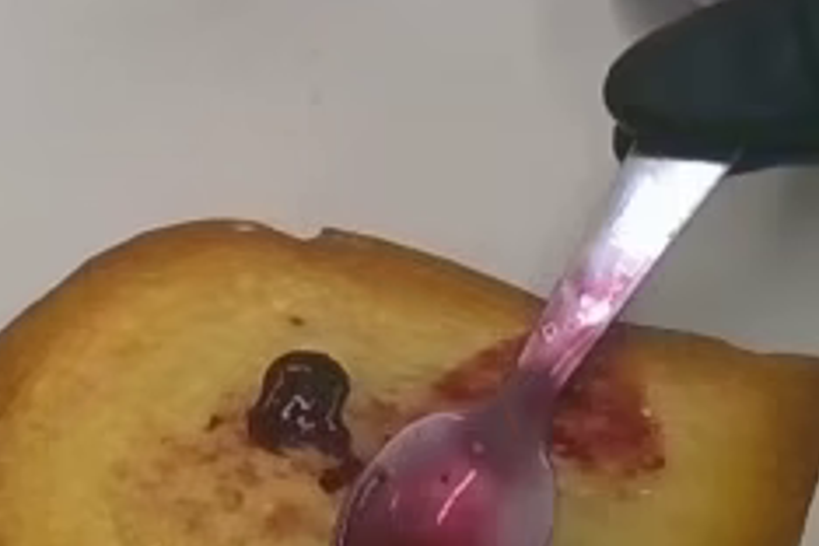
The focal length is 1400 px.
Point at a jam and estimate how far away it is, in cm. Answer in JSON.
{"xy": [306, 404], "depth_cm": 22.8}
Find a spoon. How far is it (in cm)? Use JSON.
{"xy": [502, 449], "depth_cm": 20.5}
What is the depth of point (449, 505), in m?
0.197
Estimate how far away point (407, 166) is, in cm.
31.5
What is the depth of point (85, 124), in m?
0.332
